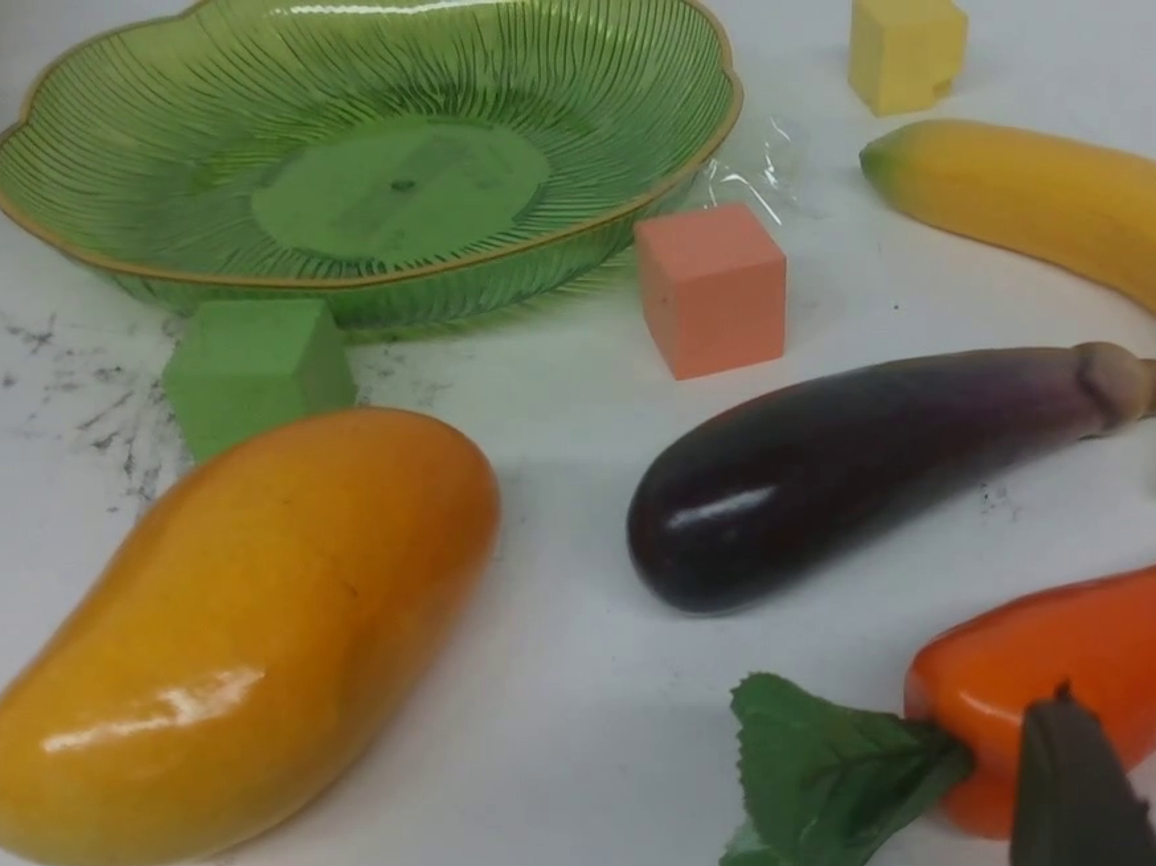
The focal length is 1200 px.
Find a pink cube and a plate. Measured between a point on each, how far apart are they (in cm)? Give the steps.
Pink cube: pixel (712, 259), depth ≈ 33.5 cm
Plate: pixel (394, 156), depth ≈ 46.0 cm
Offset across the image ≈ 13.8 cm
Depth offset = 46.0 - 33.5 = 12.5 cm
Total distance = sqrt(offset across the image^2 + depth offset^2) = sqrt(13.8^2 + 12.5^2) = 18.6 cm
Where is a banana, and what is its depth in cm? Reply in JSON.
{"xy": [1064, 200], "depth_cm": 37.1}
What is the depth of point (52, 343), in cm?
38.0
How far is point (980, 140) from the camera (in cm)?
39.4
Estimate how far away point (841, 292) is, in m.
0.388
